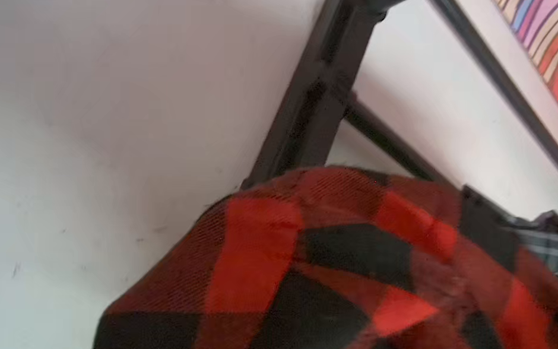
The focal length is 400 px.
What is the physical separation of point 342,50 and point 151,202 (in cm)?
15.6

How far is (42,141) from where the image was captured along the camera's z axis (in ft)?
0.729

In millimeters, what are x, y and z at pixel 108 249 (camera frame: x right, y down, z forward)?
(-86, 37, 235)

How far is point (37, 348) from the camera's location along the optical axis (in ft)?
0.717

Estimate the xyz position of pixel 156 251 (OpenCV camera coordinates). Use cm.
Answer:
(-6.6, 4.1, 24.7)

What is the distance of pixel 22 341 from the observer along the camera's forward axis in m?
0.216

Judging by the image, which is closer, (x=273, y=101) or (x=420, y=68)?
(x=273, y=101)

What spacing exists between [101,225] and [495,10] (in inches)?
19.19

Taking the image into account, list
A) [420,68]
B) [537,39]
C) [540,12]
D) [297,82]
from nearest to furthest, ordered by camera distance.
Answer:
[297,82] < [420,68] < [540,12] < [537,39]

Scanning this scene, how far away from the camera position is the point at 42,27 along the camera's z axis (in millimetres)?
224

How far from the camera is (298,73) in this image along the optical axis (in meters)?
0.288

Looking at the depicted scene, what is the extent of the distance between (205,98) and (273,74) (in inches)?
2.10

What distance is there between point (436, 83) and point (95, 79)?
12.05 inches

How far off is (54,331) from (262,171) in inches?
5.10

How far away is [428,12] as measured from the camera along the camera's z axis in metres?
0.387

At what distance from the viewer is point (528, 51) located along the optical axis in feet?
1.790

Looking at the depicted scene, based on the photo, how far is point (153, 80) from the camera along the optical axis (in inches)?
9.81

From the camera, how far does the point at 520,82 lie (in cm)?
48.9

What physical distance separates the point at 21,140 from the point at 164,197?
0.227 feet

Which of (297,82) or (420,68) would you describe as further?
(420,68)

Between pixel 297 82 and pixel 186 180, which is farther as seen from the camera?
pixel 297 82

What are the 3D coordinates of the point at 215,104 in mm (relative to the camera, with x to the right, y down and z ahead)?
(-37, -42, 268)

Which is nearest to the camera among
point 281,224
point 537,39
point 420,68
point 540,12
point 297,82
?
point 281,224
